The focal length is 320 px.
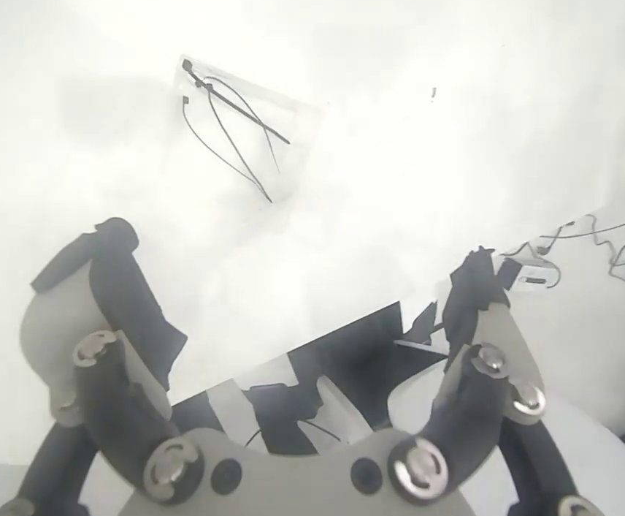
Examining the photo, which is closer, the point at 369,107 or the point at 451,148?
the point at 369,107

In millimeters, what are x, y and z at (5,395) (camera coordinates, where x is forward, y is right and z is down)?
(266, -253, 111)

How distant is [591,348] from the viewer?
221.8 cm

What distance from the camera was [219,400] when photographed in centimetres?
94.6

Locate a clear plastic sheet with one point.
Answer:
(295, 131)

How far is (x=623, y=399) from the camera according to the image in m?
2.844

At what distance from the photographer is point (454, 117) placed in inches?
11.92

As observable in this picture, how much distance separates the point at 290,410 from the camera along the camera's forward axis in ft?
2.941

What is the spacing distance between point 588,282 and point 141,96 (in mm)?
2304

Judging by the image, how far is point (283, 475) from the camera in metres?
0.061

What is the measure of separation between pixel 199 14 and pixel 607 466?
0.469 metres

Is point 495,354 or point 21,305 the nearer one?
point 495,354

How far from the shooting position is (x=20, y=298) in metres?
0.240

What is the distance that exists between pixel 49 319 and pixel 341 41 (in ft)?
0.833

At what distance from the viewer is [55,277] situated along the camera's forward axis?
0.092m

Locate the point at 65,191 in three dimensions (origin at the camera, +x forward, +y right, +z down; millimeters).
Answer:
(221, -173, -47)

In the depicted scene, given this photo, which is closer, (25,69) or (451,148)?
(25,69)

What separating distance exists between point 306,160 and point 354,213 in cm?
7.2
